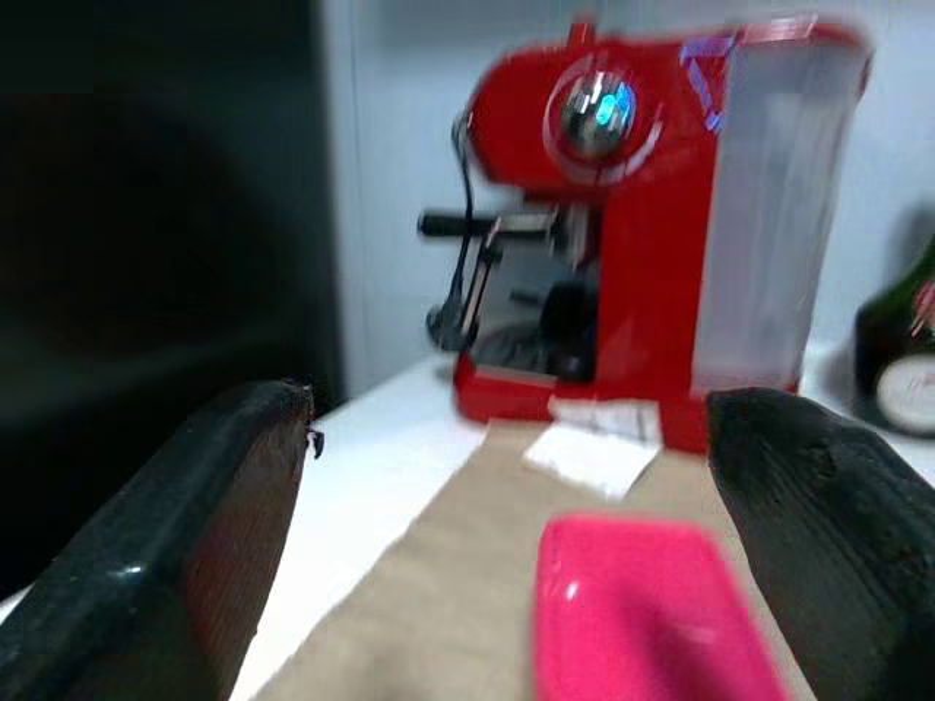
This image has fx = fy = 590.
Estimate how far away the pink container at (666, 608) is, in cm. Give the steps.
Real size: about 6.4 cm
Edges: (533, 608), (747, 608)
Apparent size = 747 - 533 = 214 px
Distance from the camera = focal length * real size / apparent size = 590 * 6.4 / 214 = 17.6 cm
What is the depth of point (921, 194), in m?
0.484
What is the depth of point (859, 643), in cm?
6.3
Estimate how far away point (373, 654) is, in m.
0.241
